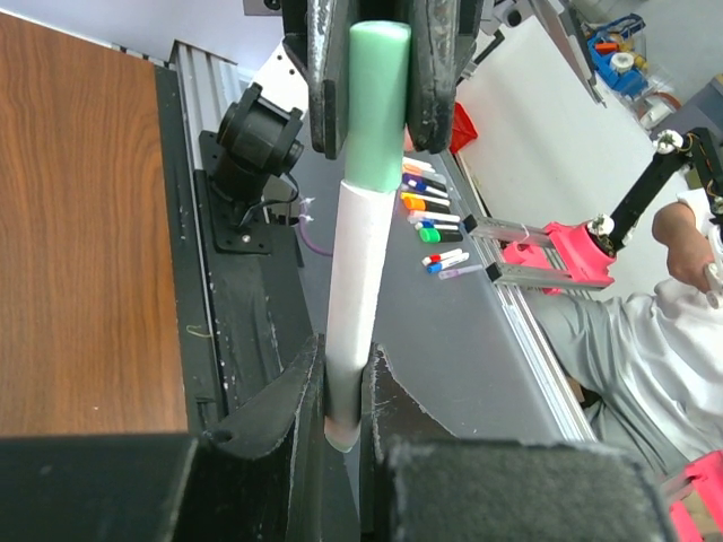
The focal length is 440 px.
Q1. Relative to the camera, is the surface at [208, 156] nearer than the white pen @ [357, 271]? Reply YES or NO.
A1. NO

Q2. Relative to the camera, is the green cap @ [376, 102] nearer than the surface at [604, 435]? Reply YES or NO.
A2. YES

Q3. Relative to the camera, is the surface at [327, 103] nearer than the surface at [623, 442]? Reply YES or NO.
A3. YES

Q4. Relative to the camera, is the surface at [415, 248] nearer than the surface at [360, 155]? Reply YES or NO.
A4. NO

